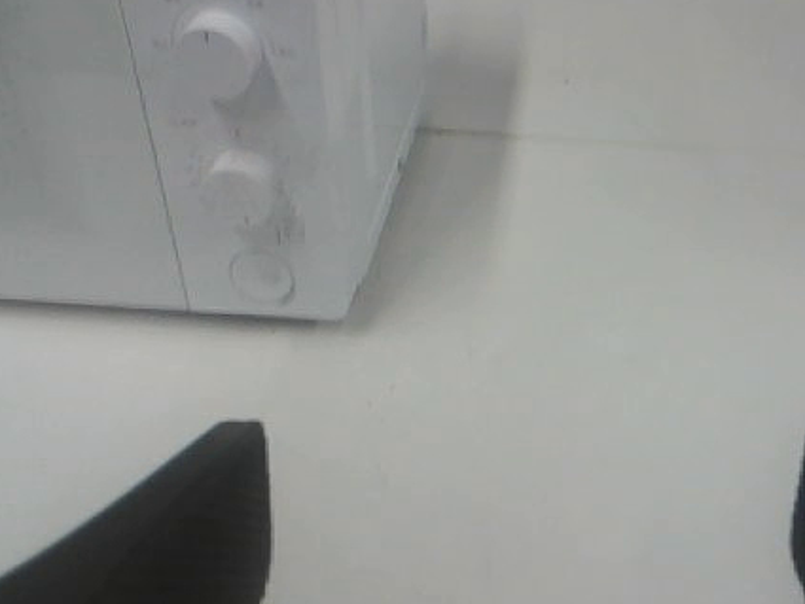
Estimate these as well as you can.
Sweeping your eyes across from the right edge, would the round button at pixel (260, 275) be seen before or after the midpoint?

after

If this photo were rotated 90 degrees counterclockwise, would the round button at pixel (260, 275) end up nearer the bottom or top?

bottom

